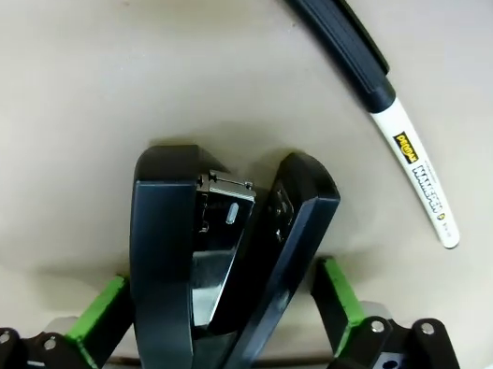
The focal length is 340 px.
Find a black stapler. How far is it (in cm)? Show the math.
Location: (224, 248)
Edges: (130, 265), (303, 275)
Apparent size = √((303 - 130)² + (275 - 265)²) = 173 px
Actual size ≈ 5.3 cm
Depth = focal length · actual size / apparent size = 340 · 5.3 / 173 = 10.4 cm
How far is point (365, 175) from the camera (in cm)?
11.7
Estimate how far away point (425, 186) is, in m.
0.115
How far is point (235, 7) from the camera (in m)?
0.091
